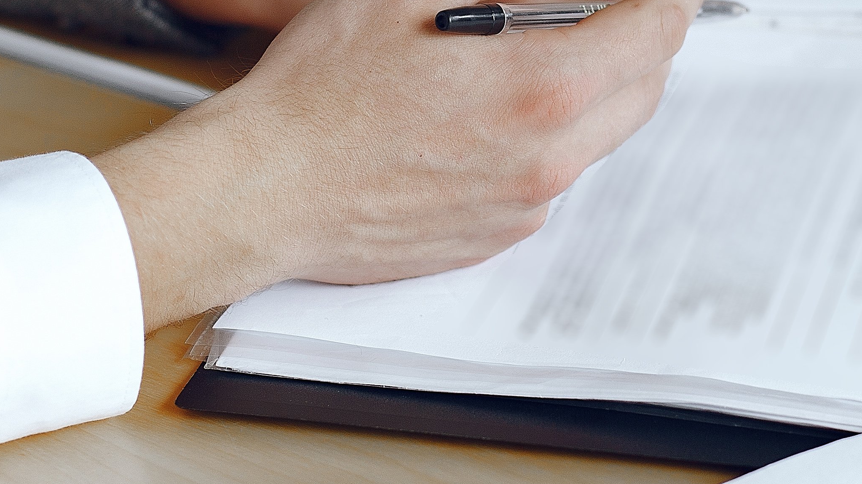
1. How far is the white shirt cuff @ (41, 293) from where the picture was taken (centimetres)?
59.5 cm
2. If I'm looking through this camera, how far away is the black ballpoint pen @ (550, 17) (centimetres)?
65.8 cm
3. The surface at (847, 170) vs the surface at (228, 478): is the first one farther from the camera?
yes
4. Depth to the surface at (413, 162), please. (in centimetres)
63.4 cm
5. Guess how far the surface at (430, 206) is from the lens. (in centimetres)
63.7 cm
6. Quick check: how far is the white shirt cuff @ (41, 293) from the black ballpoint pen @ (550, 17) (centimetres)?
16.3 cm
